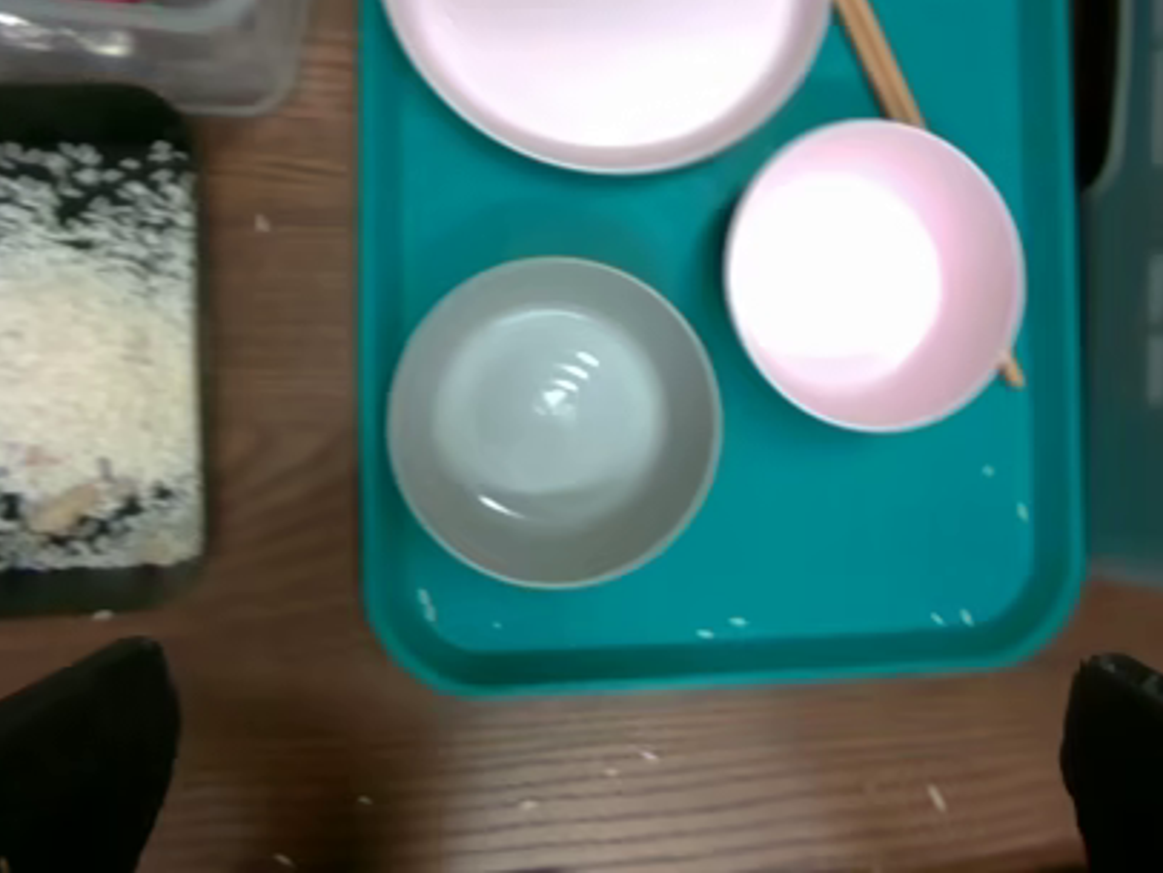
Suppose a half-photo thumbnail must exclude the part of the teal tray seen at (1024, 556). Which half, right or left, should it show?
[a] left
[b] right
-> [a] left
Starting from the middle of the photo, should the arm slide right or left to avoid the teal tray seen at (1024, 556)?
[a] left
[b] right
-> [a] left
